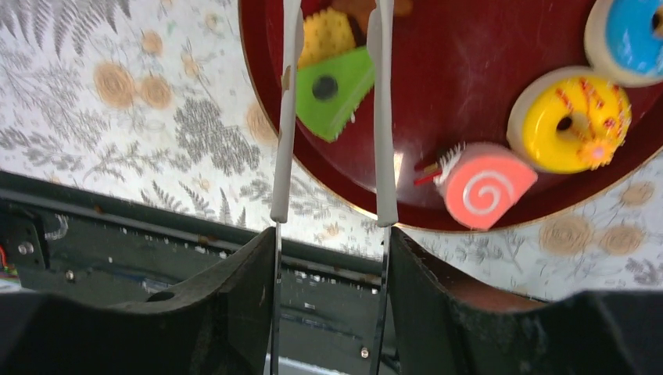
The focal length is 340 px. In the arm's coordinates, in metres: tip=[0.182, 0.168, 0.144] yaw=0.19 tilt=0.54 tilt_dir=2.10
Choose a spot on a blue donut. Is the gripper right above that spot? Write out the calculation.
Blue donut: at (629, 35)
Going straight down, the gripper lands at: (368, 153)
Error right in the image ≈ 0.149 m
Error up in the image ≈ 0.083 m
Image right, in the arm's axes = (cos(yaw), sin(yaw)) = (cos(0.19), sin(0.19)) = (0.982, 0.189)
Image up, in the arm's axes = (-sin(yaw), cos(yaw)) = (-0.189, 0.982)
Move = error right · image right + error up · image up = 0.149 · (0.982, 0.189) + 0.083 · (-0.189, 0.982) = (0.131, 0.110) m
Target = tip + move = (0.182, 0.168) + (0.131, 0.110) = (0.313, 0.278) m
Length of the move = √(0.131² + 0.110²) = 0.171 m
Lined up (within 0.02 m)? 0.171 ≥ 0.02, so no
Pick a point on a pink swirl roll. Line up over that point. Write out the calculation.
Pink swirl roll: at (483, 186)
Going straight down, the gripper lands at: (368, 153)
Error right in the image ≈ 0.083 m
Error up in the image ≈ -0.011 m
Image right, in the arm's axes = (cos(yaw), sin(yaw)) = (cos(0.19), sin(0.19)) = (0.982, 0.189)
Image up, in the arm's axes = (-sin(yaw), cos(yaw)) = (-0.189, 0.982)
Move = error right · image right + error up · image up = 0.083 · (0.982, 0.189) + (-0.011) · (-0.189, 0.982) = (0.084, 0.005) m
Target = tip + move = (0.182, 0.168) + (0.084, 0.005) = (0.266, 0.173) m
Length of the move = √(0.084² + 0.005²) = 0.084 m
Lined up before moving (within 0.02 m)? 0.084 ≥ 0.02, so no
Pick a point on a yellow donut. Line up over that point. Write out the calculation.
Yellow donut: at (567, 121)
Going straight down, the gripper lands at: (368, 153)
Error right in the image ≈ 0.137 m
Error up in the image ≈ 0.031 m
Image right, in the arm's axes = (cos(yaw), sin(yaw)) = (cos(0.19), sin(0.19)) = (0.982, 0.189)
Image up, in the arm's axes = (-sin(yaw), cos(yaw)) = (-0.189, 0.982)
Move = error right · image right + error up · image up = 0.137 · (0.982, 0.189) + 0.031 · (-0.189, 0.982) = (0.129, 0.056) m
Target = tip + move = (0.182, 0.168) + (0.129, 0.056) = (0.311, 0.224) m
Length of the move = √(0.129² + 0.056²) = 0.141 m
Lined up before moving (within 0.02 m)? 0.141 ≥ 0.02, so no
